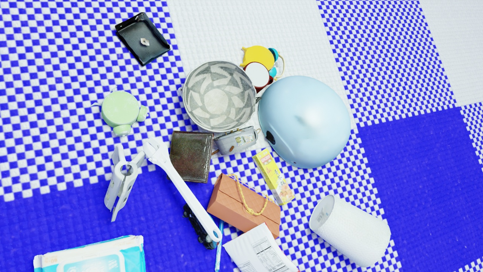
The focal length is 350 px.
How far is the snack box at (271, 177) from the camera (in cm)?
89.7
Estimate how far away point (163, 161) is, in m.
0.745
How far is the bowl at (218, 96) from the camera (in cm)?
84.9
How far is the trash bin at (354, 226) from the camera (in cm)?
89.1
